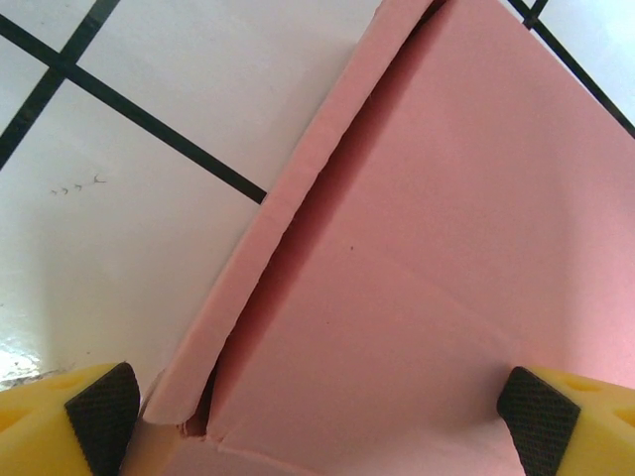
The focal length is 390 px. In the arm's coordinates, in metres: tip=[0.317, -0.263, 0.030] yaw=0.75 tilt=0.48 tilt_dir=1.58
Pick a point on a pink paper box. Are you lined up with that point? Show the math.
Pink paper box: at (457, 247)
Going straight down, the gripper lands at: (321, 383)
Offset right in the image: about 0.035 m
Offset up in the image: about 0.032 m
Image right, in the arm's axes = (cos(yaw), sin(yaw)) = (cos(0.75), sin(0.75)) = (0.732, 0.682)
Image up, in the arm's axes = (-sin(yaw), cos(yaw)) = (-0.682, 0.732)
Move = offset right * image right + offset up * image up = 0.035 * (0.732, 0.682) + 0.032 * (-0.682, 0.732) = (0.004, 0.047) m
Target = tip + move = (0.317, -0.263) + (0.004, 0.047) = (0.321, -0.216) m
Distance to move = sqrt(0.004^2 + 0.047^2) = 0.047 m
Lined up (within 0.02 m)? 0.047 >= 0.02, so no
